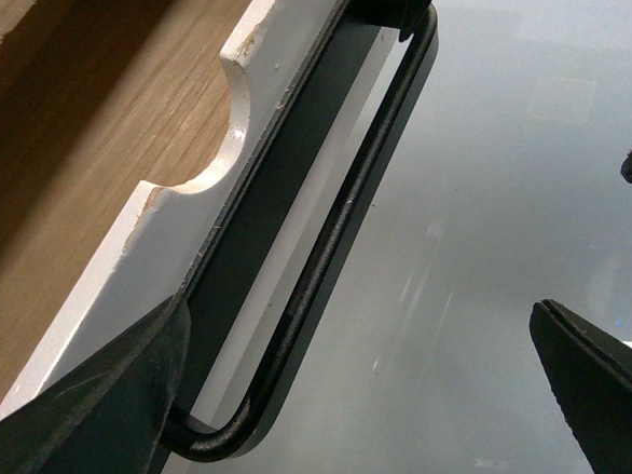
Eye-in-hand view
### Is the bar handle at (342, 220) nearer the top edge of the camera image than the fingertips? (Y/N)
Y.

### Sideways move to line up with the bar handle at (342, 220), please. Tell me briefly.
Around 2 mm to the left.

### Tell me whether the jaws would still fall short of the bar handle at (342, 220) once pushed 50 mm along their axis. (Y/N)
N

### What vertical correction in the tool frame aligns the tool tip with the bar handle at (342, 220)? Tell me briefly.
The bar handle at (342, 220) is 7 mm up.

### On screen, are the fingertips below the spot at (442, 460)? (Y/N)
N.

